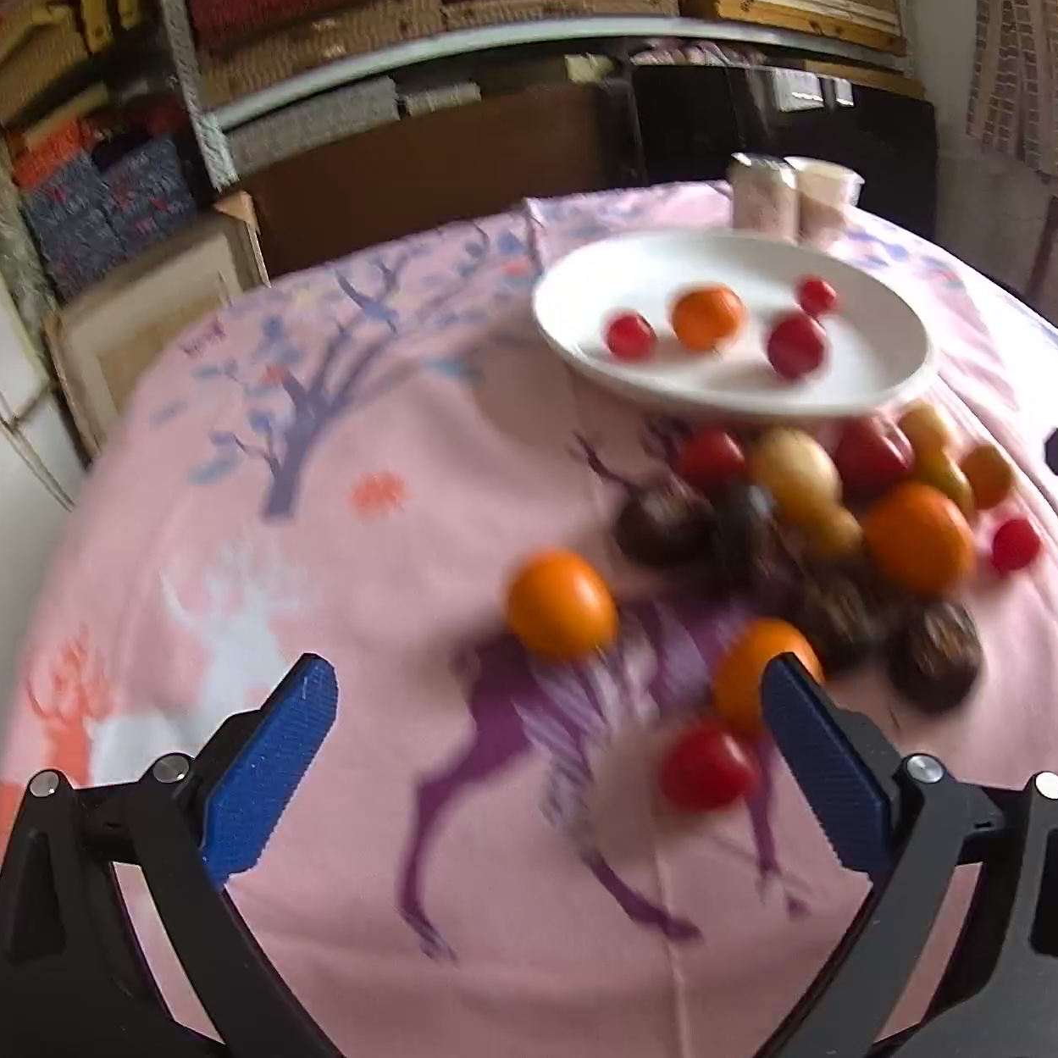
(1) Looking at the orange at (562,608), how wide is it?
Solution: 3.6 cm
(2) Which of these is closer to the viewer: the red tomato at (707,769) or the white plate at (877,363)?
Solution: The red tomato
(3) Please report the distance between the lens and the orange at (562,608).
Solution: 17.0 cm
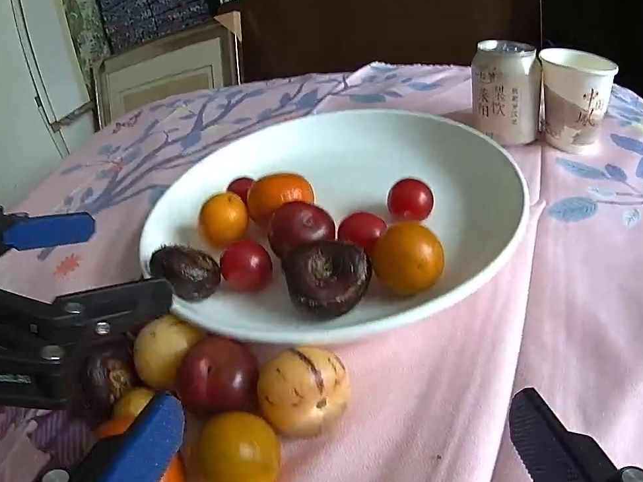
(4) Looking at the big round orange at (409,253), how wide is it?
Solution: 3.5 cm
(5) Which of these is closer to the viewer: the big round orange at (409,253) or the paper cup at (577,80)?
Solution: The big round orange
(6) Please report the distance between the lens and the drink can at (504,68).
Solution: 29.0 cm
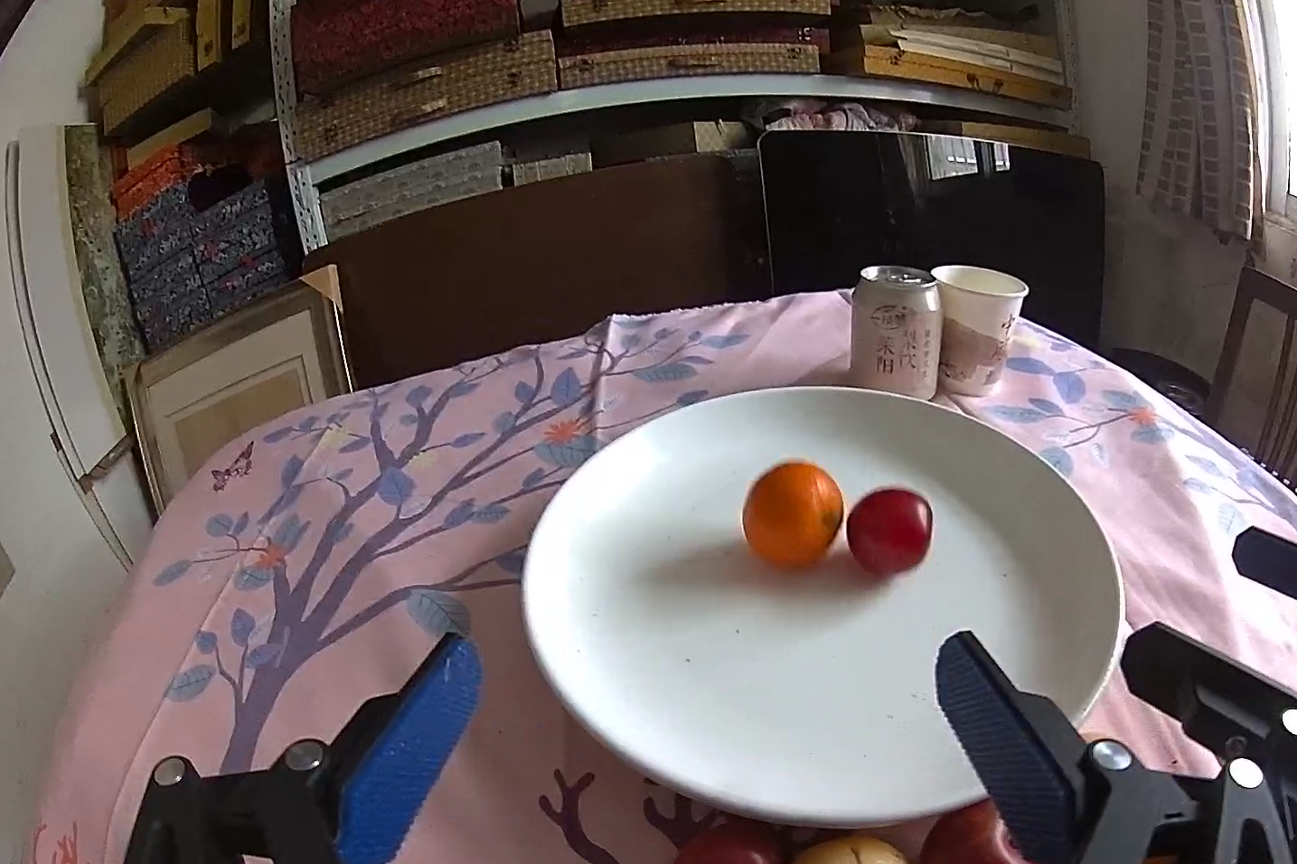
(7) Looking at the large orange at (794,511), how wide is it?
Solution: 4.2 cm
(8) Which of these is closer to the viewer: the large orange at (794,511) or the white plate at (758,690)?
Solution: The white plate
(9) Please report the distance between the lens and the round red tomato at (888,527).
Solution: 22.4 cm
